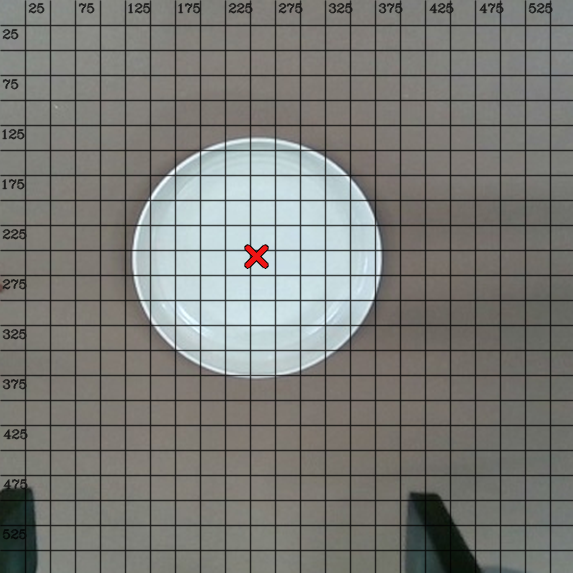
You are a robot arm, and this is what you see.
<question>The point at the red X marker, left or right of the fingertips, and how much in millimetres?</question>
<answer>5 mm to the right</answer>
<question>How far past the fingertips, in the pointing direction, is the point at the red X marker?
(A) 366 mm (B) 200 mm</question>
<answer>(A)</answer>
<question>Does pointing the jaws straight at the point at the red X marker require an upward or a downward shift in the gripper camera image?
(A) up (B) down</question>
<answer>(A)</answer>
